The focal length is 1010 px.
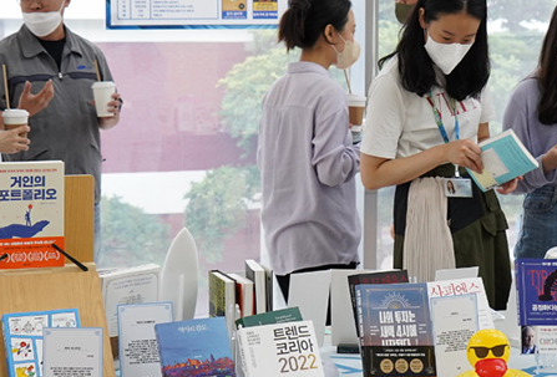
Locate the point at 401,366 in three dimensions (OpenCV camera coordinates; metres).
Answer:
(0.23, 0.33, 1.95)

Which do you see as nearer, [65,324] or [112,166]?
[65,324]

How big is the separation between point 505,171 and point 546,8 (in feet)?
8.37

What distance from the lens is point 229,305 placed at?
2027mm

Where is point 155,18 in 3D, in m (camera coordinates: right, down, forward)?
(-0.53, -0.73, 4.28)

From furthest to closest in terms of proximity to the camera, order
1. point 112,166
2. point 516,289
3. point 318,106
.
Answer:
point 112,166 → point 318,106 → point 516,289

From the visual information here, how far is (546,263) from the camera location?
2219mm

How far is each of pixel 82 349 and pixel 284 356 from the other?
359 mm

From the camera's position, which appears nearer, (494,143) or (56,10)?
(494,143)

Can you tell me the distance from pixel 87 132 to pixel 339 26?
3.19ft

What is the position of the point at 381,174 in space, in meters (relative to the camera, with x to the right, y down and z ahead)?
(0.28, -0.04, 2.76)

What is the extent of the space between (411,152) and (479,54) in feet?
1.09

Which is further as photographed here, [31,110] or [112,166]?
[112,166]

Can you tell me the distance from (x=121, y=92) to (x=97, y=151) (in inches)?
28.5

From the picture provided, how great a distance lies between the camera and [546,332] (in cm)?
219

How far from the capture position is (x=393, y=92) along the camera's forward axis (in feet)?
9.03

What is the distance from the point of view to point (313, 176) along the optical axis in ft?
10.9

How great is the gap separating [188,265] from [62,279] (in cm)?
31

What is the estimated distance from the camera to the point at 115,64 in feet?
14.0

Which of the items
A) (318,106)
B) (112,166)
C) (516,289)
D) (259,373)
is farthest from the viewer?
(112,166)

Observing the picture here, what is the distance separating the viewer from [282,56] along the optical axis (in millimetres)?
4507

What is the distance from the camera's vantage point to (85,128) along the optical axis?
357cm

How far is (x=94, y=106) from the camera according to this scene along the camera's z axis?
3.58m
